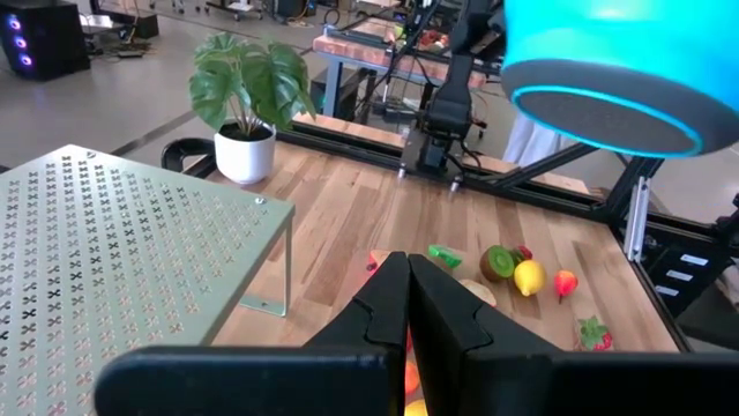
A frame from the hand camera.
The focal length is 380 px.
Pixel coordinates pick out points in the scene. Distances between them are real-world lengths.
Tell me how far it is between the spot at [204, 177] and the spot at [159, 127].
Roughly 2595 mm.
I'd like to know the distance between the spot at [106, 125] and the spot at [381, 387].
My estimate is 3352 mm.
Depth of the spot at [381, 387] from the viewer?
I'd say 35 mm.
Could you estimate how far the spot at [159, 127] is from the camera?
Close to 2790 mm.
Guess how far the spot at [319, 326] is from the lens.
425 mm from the camera.
